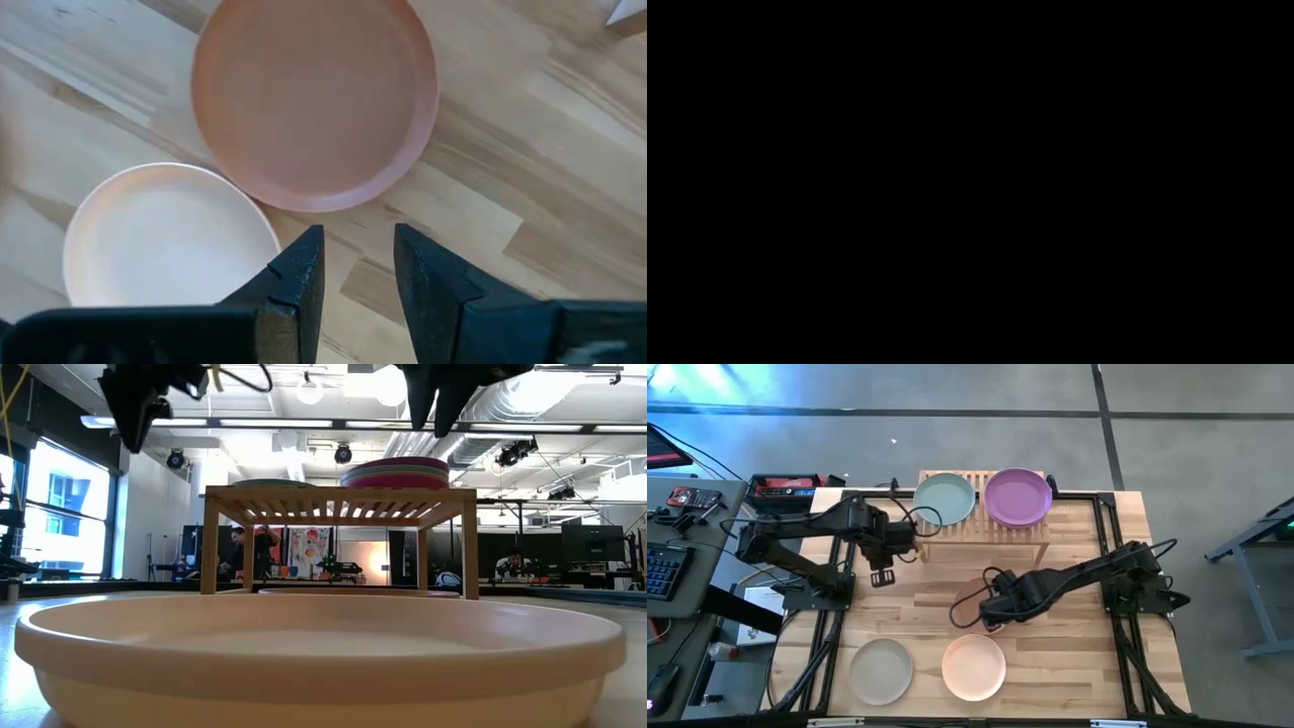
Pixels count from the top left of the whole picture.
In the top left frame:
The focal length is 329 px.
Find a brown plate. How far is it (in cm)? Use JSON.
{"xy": [315, 101], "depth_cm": 26.7}
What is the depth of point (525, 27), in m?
0.250
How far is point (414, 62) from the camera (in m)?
0.255
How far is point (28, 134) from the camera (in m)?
0.283
